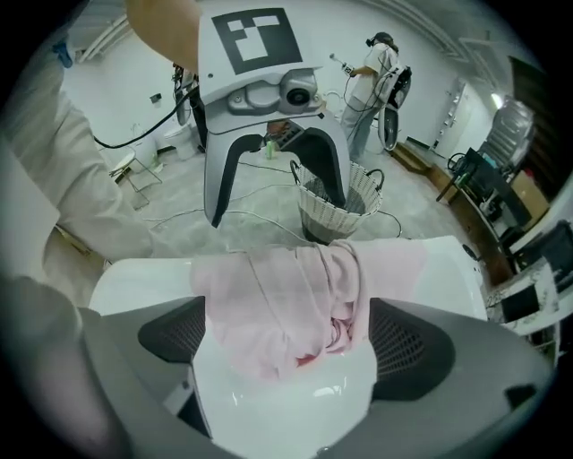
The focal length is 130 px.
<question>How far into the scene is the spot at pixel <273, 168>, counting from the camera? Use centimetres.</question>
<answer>The spot at pixel <273, 168> sits about 133.6 cm away.</answer>
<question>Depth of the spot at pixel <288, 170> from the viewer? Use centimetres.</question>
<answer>I'd estimate 131.6 cm.</answer>
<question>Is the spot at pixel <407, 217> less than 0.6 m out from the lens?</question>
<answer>no</answer>
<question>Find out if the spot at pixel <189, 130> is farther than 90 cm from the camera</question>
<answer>yes</answer>
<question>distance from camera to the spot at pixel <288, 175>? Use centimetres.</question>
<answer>I'd say 126.5 cm.</answer>
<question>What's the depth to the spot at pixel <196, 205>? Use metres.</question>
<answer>The depth is 1.040 m.</answer>
